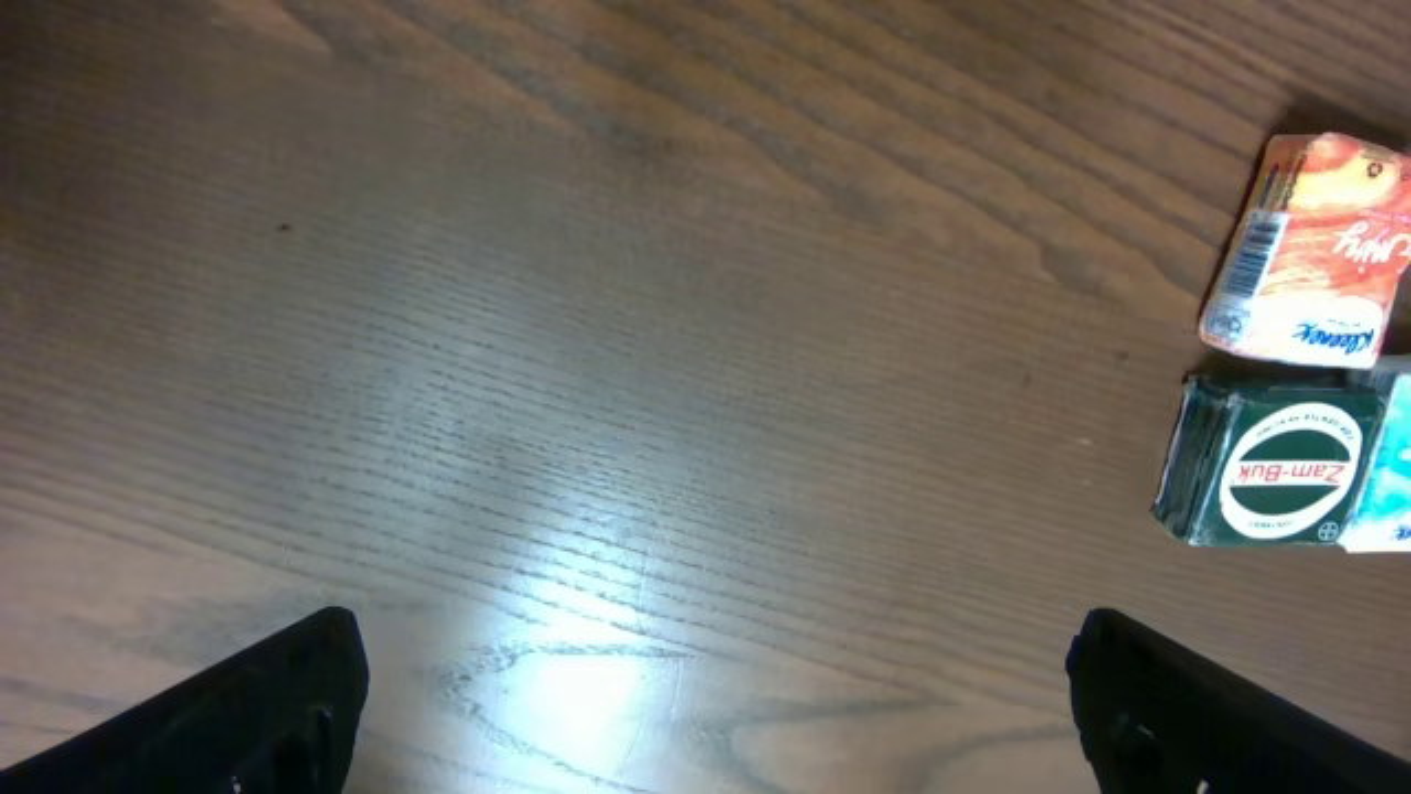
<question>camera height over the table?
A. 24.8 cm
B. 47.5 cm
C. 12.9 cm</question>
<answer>A.</answer>
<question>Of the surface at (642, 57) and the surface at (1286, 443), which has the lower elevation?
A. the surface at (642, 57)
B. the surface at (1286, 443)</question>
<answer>A.</answer>
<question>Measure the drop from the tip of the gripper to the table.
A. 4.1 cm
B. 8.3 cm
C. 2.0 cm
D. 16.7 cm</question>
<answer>D.</answer>
